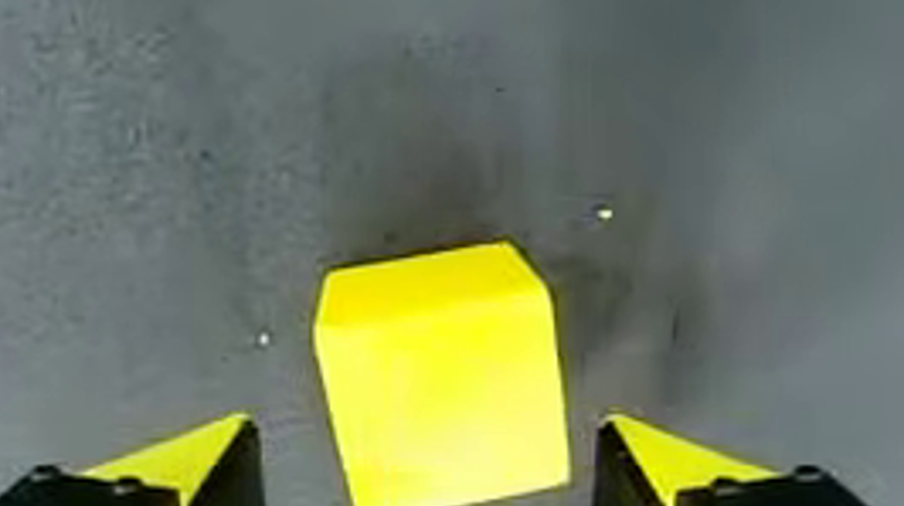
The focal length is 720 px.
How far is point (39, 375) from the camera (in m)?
0.112
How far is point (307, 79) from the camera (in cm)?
11.1
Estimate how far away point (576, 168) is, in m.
0.117
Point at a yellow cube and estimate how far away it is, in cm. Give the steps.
Position in the image: (436, 344)
Endpoints: (328, 400), (559, 361)
Apparent size = sqrt((559 - 328)^2 + (400 - 361)^2) = 234 px
Physical size: about 2.9 cm
Distance from the camera = focal length * physical size / apparent size = 720 * 2.9 / 234 = 8.9 cm
